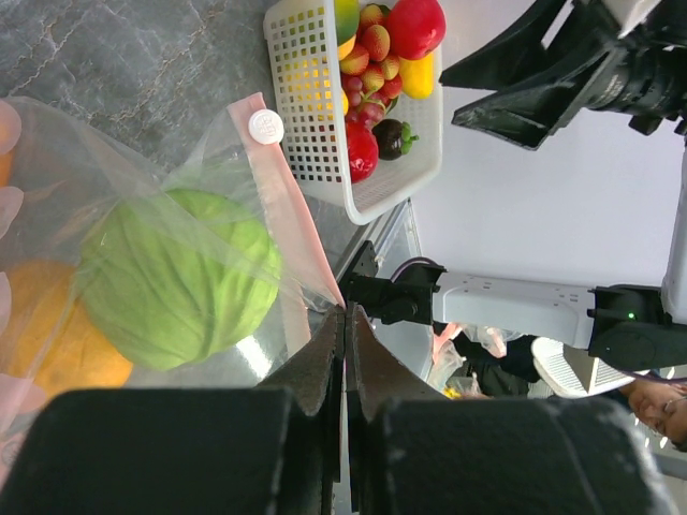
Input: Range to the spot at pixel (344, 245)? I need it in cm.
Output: 65.1 centimeters.
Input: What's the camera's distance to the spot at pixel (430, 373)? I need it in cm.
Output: 115.7 centimeters.
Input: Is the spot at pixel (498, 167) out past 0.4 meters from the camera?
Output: Yes.
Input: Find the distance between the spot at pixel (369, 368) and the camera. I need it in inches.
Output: 3.5 inches.
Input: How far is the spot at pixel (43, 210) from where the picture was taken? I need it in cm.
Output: 27.0 centimeters.
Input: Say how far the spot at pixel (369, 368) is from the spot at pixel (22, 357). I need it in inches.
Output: 9.8 inches.
